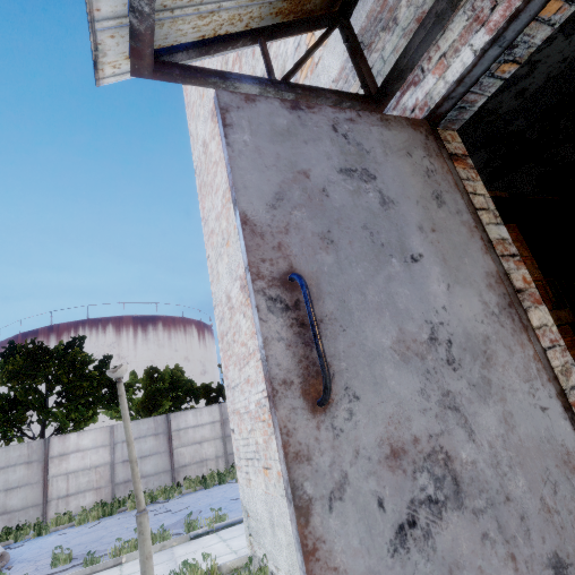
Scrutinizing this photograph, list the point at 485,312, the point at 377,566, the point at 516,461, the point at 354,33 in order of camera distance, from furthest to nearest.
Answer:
1. the point at 354,33
2. the point at 485,312
3. the point at 516,461
4. the point at 377,566

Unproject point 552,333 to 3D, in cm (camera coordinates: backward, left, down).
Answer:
(-171, -125, 21)

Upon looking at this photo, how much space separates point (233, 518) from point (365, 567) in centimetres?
968

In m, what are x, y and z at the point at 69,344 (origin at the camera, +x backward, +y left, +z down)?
(-24.09, 14.27, 3.68)

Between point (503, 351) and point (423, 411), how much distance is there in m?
0.49

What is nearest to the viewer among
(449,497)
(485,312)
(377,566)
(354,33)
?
(377,566)

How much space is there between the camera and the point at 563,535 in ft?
4.04

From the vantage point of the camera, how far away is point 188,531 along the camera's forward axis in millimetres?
9003

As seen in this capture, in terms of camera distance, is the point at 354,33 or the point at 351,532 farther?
the point at 354,33

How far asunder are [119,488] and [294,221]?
73.1 feet

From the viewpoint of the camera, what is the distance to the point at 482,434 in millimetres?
1278

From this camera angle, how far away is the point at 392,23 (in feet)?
6.98

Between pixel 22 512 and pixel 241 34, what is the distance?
22.9 m

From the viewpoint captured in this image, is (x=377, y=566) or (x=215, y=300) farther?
(x=215, y=300)

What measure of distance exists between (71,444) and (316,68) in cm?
2196

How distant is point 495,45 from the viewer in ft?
5.16

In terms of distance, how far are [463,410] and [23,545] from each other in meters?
17.7

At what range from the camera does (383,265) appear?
4.66ft

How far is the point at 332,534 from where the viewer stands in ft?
3.27

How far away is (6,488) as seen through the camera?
17.6 metres

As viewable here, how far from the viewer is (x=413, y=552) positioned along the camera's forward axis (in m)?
1.05

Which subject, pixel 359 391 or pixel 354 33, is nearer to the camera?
pixel 359 391

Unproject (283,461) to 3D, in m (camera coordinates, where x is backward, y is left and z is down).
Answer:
(-1.04, 0.01, 0.48)
